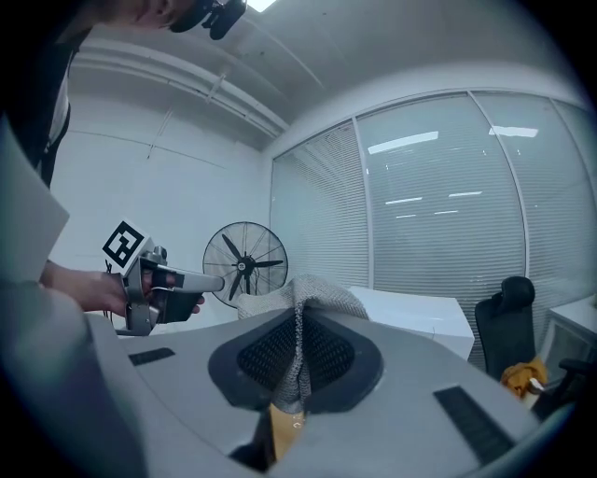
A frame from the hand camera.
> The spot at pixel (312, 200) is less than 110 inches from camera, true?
yes
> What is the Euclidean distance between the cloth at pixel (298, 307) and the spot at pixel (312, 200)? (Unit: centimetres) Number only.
125.0
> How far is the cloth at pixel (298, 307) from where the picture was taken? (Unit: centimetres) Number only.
9.5
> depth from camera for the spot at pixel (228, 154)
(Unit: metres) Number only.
1.481
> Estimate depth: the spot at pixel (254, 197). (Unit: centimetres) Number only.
168.7
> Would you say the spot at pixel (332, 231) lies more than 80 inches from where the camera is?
no
